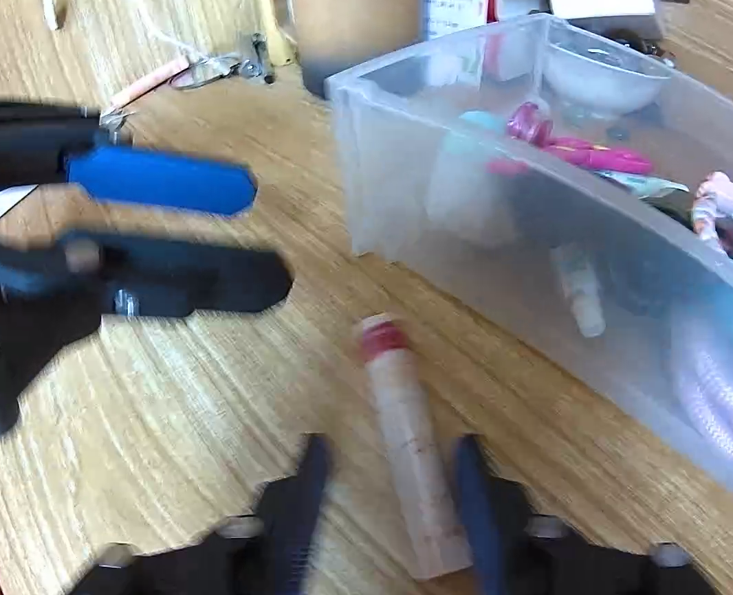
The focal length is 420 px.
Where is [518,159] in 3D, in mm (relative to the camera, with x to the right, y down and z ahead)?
(35, -34, 93)

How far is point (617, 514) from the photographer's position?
4.07 inches

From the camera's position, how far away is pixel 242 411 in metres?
0.136

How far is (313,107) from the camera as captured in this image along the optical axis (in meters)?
0.272

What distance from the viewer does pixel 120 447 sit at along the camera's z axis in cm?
12.9

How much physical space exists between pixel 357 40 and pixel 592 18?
155 mm

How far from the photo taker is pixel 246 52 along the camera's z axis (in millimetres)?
350

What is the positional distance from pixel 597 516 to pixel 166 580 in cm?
12.0

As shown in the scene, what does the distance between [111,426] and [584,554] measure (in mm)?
156

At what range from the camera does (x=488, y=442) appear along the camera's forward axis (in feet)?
0.406

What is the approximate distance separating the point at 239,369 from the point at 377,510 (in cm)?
7.0

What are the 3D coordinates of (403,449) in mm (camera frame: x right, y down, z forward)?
(11, 45, 120)

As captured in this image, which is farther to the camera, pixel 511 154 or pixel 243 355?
pixel 243 355

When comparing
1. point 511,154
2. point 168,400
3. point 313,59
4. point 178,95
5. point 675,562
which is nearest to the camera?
point 675,562

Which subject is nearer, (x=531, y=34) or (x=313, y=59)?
(x=531, y=34)

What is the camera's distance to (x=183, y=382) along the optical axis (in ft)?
0.474

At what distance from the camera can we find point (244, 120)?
0.886 ft

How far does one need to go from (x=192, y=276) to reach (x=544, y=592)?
0.092m

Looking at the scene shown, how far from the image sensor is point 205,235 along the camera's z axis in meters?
0.195

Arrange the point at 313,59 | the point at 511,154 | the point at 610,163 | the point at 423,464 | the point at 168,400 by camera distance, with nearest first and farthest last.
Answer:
the point at 511,154 → the point at 423,464 → the point at 168,400 → the point at 610,163 → the point at 313,59

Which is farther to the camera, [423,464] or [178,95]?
[178,95]

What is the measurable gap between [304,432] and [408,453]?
34mm

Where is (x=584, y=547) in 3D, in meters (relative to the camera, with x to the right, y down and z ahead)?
(0.041, 0.047, 0.062)
